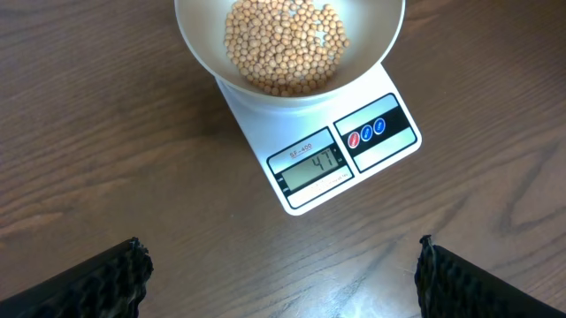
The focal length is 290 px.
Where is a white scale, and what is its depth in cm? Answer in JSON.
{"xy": [325, 144], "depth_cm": 27.3}
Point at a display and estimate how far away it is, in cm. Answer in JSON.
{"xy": [321, 163], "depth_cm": 27.2}
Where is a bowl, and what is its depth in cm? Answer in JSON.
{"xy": [372, 17], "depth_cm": 23.6}
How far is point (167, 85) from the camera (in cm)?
30.3
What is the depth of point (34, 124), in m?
0.297
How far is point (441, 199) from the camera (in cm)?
28.3
